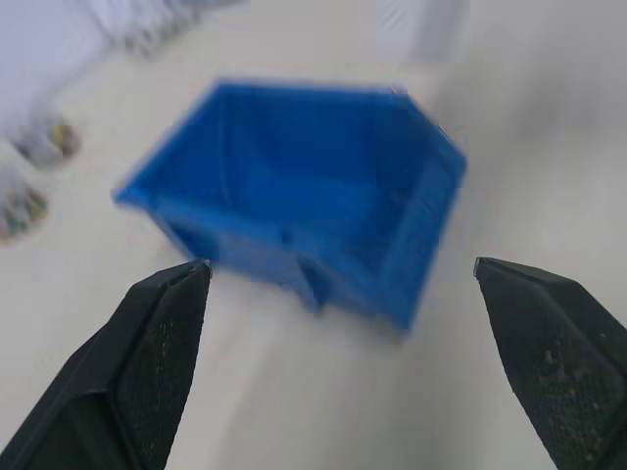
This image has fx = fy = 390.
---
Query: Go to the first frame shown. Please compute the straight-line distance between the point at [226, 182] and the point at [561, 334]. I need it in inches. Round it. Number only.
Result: 11
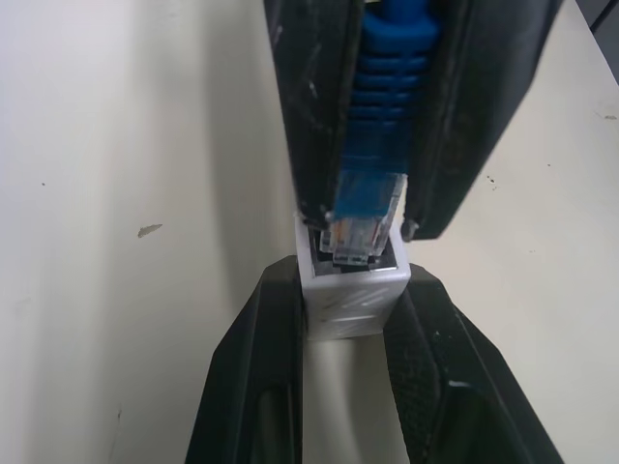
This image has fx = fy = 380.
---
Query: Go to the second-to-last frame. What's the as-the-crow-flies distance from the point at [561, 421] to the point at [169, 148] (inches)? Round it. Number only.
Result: 10
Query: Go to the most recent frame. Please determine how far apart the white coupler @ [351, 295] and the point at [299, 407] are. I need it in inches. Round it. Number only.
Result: 1
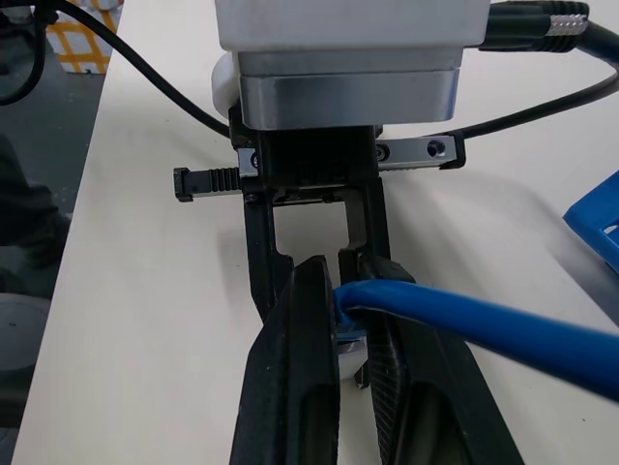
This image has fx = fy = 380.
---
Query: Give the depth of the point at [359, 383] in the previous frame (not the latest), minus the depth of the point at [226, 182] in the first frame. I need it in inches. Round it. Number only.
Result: -9
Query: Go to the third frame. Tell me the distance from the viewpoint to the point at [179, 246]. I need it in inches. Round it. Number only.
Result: 7
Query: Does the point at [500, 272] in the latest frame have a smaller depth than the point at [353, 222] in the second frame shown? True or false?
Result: false
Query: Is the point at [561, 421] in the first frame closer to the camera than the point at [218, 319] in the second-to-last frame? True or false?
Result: true
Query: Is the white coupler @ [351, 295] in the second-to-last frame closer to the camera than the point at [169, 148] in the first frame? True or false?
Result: true
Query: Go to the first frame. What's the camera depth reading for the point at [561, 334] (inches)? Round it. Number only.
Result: 3
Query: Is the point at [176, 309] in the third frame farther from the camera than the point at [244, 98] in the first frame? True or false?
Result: false
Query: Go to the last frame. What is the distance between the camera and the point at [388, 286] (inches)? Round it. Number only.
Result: 3
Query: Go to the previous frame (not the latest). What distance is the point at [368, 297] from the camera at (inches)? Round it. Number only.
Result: 3
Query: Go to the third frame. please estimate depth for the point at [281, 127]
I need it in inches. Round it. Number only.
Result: 3
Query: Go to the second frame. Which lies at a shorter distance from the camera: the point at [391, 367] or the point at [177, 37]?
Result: point at [391, 367]
